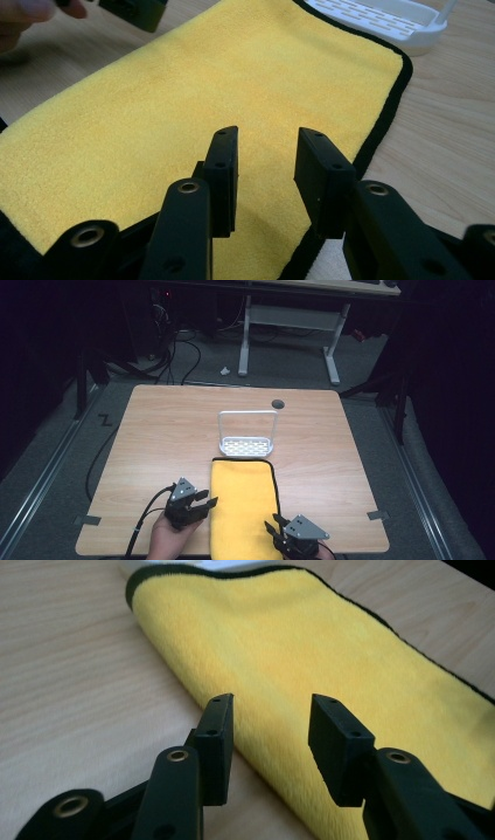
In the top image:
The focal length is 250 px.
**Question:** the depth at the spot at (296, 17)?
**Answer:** 0.254 m

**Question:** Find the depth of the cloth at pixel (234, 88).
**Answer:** 0.197 m

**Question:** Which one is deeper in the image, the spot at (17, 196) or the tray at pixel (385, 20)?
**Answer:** The tray at pixel (385, 20)

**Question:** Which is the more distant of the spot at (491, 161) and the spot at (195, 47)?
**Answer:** The spot at (195, 47)

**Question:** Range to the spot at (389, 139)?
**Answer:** 0.176 m

